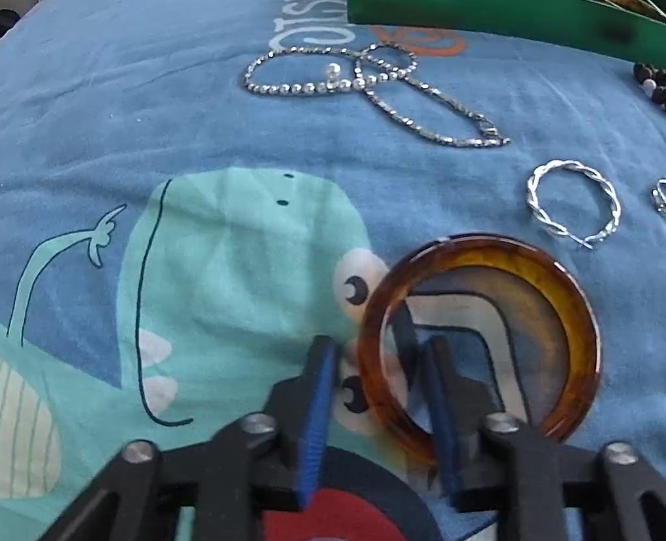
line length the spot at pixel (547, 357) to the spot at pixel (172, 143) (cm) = 17.3
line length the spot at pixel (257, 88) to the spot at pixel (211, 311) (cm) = 11.0
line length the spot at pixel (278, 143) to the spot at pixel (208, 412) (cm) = 10.6
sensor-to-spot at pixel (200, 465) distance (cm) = 7.4
